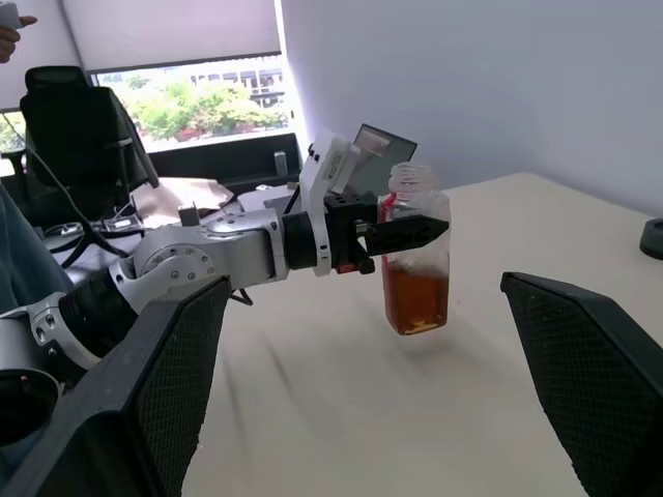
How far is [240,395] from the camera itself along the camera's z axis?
1.291 ft

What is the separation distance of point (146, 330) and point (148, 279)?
241mm

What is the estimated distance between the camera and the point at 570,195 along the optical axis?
727 mm

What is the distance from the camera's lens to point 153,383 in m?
0.062

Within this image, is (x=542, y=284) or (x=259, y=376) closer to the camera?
(x=542, y=284)

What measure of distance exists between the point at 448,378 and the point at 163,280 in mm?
271

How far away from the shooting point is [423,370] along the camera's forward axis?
15.75 inches

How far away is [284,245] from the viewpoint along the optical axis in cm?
33.4

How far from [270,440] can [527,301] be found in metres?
0.309

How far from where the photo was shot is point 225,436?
35.4 cm

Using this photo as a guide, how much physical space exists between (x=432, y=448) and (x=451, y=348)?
121mm

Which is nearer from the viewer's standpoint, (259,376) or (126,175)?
(259,376)

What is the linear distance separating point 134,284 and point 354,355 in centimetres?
23.2

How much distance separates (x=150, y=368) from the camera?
6.2 cm

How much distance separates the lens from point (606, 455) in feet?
0.219

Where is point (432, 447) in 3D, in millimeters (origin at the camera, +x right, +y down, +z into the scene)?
(85, 158, 326)

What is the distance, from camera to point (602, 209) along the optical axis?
0.665 m

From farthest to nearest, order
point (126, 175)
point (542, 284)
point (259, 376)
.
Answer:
point (126, 175) > point (259, 376) > point (542, 284)

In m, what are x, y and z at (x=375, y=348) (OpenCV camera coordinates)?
(0.052, 0.104, 0.433)

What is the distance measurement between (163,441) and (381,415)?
324 mm

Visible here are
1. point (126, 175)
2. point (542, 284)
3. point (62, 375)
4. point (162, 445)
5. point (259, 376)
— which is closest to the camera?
point (162, 445)

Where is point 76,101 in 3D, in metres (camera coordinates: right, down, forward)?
(-0.807, -0.480, 1.304)
